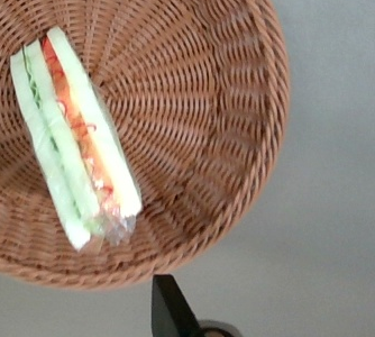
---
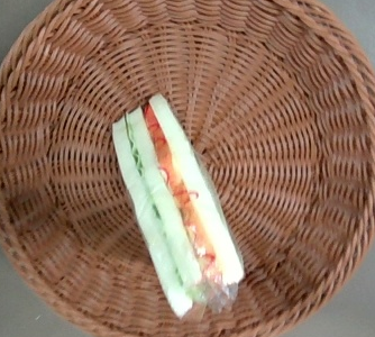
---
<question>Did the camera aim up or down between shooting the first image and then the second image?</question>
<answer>Up</answer>
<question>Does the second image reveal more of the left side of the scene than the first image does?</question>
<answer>Yes</answer>
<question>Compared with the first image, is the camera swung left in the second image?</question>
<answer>Yes</answer>
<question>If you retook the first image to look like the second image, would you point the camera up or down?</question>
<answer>Up</answer>
